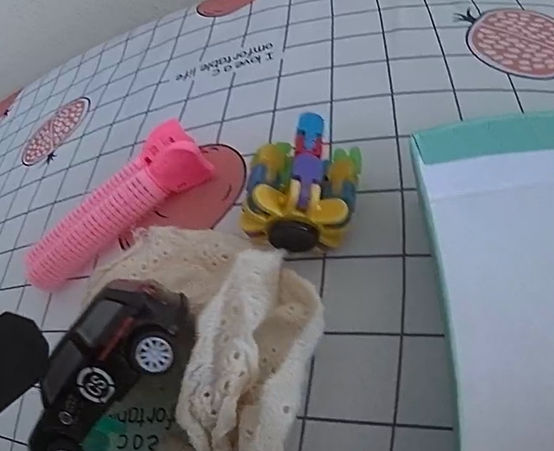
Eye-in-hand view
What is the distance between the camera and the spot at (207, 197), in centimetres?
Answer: Estimated at 22.5cm.
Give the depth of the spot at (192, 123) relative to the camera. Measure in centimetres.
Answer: That's 26.4cm.
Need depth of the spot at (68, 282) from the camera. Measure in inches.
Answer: Approximately 9.4in.
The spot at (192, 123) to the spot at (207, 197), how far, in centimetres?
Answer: Just about 6.6cm.
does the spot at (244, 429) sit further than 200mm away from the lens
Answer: no
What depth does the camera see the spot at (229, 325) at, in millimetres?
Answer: The camera is 120mm from the spot at (229, 325).
